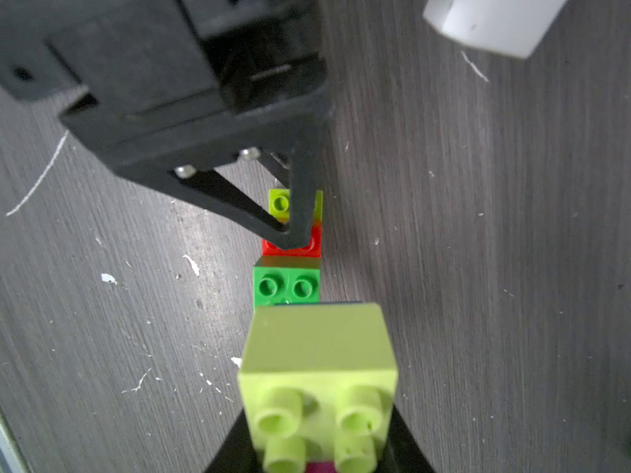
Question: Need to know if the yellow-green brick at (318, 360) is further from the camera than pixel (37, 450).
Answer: no

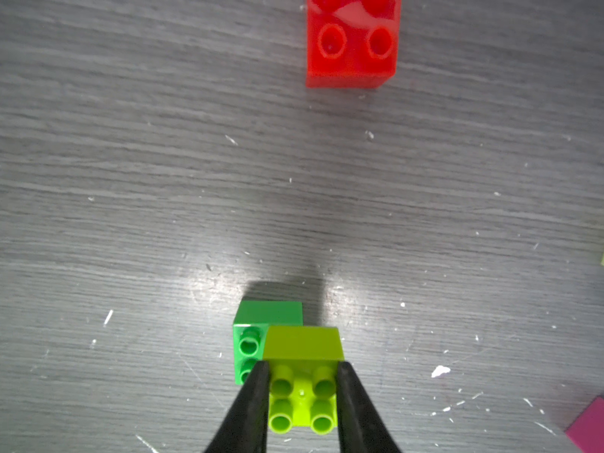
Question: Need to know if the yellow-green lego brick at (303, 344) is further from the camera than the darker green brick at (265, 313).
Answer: no

